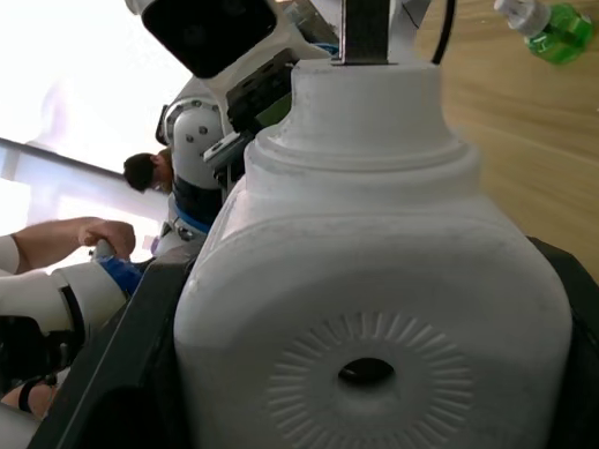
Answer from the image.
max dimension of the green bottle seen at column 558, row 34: 8.0 cm
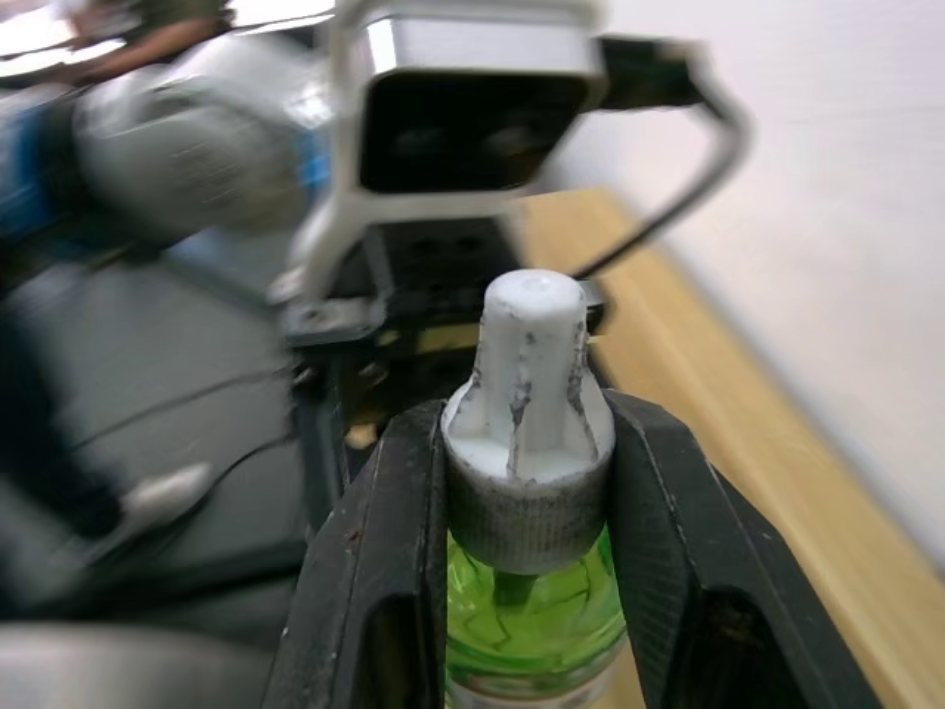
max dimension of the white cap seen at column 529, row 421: 4.4 cm
